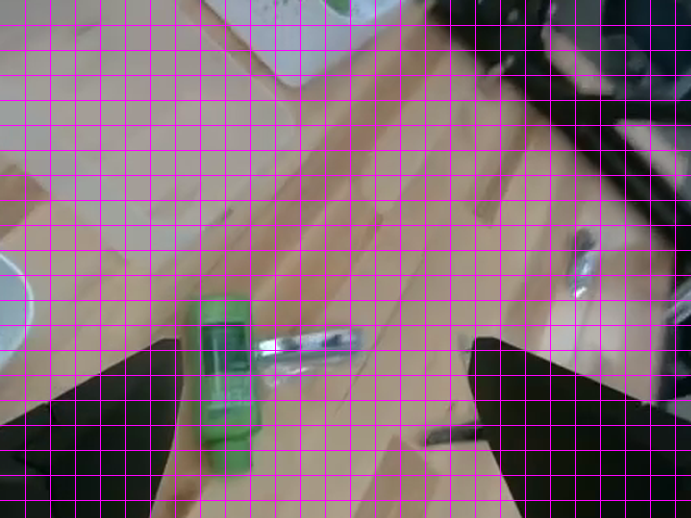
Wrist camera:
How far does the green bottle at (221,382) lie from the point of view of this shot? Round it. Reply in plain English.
Its depth is about 28 cm.
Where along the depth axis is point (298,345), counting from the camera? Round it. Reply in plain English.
Roughly 33 cm from the viewpoint.
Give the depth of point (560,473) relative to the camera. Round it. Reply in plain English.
Around 8 cm.
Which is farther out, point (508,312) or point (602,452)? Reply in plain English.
I think point (508,312).
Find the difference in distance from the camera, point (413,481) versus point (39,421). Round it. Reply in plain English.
Estimated 29 cm.
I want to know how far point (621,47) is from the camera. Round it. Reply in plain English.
It's 184 cm away.
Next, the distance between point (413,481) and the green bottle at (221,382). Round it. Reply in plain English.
About 16 cm, straight-line.
